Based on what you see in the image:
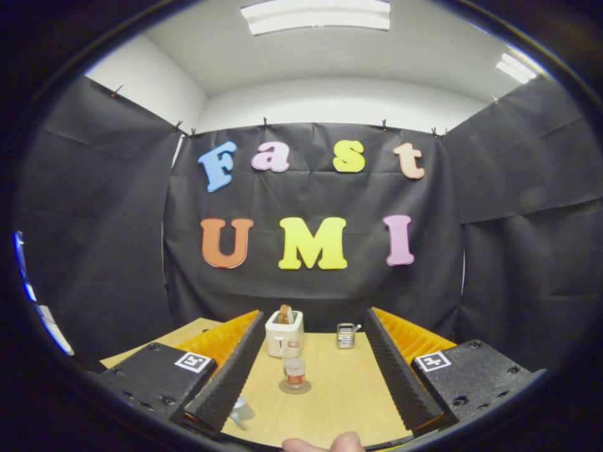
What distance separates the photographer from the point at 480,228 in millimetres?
782

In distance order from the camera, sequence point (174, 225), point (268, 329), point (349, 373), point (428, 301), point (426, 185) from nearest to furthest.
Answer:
point (349, 373) < point (268, 329) < point (428, 301) < point (426, 185) < point (174, 225)

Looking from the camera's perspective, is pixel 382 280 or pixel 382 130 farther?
pixel 382 130

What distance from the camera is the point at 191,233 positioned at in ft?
3.860

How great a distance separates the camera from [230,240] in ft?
3.711

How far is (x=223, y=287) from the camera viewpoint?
1059mm

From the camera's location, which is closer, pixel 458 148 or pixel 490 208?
pixel 490 208

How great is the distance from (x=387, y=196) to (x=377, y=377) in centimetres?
99.1

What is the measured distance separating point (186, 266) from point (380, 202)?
1.222 m

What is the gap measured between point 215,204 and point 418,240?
1217 millimetres

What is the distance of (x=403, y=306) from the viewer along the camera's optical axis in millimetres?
907

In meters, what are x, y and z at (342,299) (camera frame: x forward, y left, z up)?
(0.945, -0.200, -0.415)

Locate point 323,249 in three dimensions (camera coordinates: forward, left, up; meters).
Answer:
(1.033, -0.109, -0.137)

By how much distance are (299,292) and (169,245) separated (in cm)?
89.3

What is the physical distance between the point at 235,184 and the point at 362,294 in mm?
1029

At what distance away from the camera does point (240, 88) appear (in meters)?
1.652

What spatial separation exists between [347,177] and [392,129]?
584mm

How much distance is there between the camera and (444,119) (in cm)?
118.9

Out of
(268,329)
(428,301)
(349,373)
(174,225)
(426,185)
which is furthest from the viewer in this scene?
(174,225)

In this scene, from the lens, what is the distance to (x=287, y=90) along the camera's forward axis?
1496 millimetres

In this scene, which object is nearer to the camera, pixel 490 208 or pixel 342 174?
pixel 490 208

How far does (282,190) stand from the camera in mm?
1153

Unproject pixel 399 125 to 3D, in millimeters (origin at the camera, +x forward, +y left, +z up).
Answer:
(1222, -704, 859)
